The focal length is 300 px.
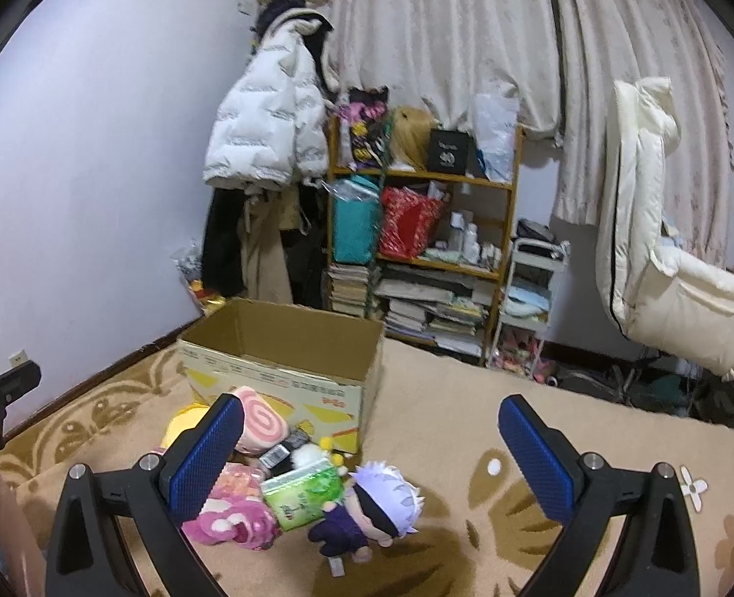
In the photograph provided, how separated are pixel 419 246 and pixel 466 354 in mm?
477

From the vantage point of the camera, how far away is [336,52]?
104.7cm

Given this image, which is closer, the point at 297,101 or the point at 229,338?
the point at 229,338

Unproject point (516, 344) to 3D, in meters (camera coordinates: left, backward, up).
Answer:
(-0.638, -1.174, -0.194)

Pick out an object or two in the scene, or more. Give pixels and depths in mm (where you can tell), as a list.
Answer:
- shelf (446,266): 1077 mm
- cream recliner (668,278)
- open cardboard box (280,362)
- pink roll-cake plush (258,418): 298 mm
- green tissue pack (302,494): 234 mm
- white jacket (265,126): 819 mm

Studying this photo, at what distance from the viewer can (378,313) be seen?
4.097 feet

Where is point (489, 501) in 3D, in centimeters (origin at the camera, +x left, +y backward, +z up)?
(-13.8, -26.5, -22.7)

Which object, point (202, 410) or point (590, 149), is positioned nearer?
point (202, 410)

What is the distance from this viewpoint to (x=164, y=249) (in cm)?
109.4

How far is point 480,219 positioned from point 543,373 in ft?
2.347

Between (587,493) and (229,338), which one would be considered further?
(229,338)

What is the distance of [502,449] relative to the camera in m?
0.337

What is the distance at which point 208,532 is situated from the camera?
17.8 centimetres

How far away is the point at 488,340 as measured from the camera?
3.630 feet

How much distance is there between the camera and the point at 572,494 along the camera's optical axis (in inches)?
2.00

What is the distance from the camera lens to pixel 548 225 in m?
1.106

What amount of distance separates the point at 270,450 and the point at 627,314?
0.833 m

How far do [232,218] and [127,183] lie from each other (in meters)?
0.505
